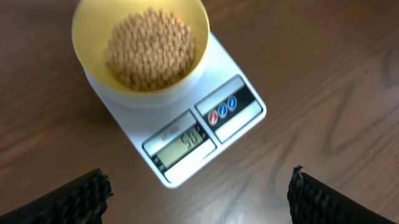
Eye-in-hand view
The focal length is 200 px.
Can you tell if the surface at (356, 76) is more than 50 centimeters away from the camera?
Nope
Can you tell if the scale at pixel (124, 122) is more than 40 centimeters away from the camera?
Nope
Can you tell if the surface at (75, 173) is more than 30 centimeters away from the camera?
Nope
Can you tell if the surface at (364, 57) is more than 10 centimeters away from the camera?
Yep
